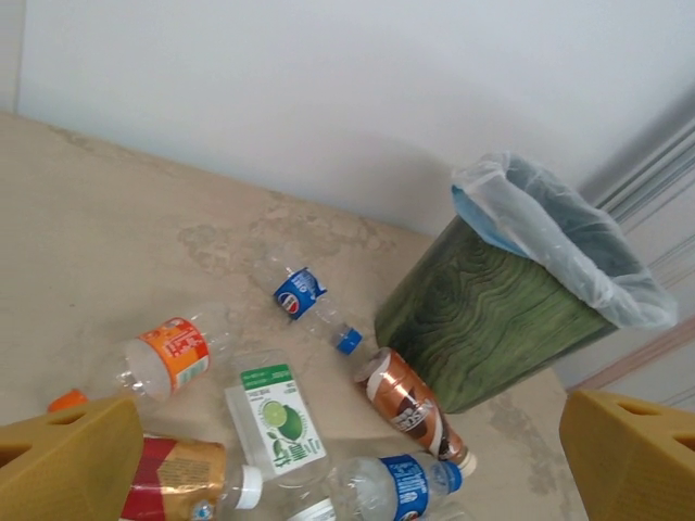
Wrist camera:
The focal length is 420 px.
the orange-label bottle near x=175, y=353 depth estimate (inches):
13.3
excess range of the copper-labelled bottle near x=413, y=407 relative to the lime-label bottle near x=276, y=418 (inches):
3.2
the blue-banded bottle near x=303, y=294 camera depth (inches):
19.1
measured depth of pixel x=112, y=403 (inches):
3.4
